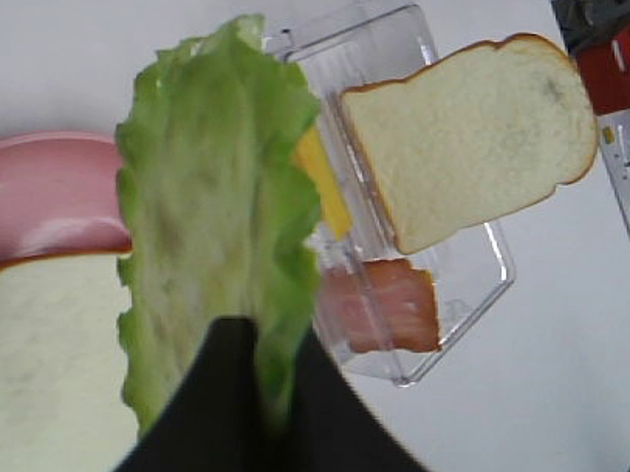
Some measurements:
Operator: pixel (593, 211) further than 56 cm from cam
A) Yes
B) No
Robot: A
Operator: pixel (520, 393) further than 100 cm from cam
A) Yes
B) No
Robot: B
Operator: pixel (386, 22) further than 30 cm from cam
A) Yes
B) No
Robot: A
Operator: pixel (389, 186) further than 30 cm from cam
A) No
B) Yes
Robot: B
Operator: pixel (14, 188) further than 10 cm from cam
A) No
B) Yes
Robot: B
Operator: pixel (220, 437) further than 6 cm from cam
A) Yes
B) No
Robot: A
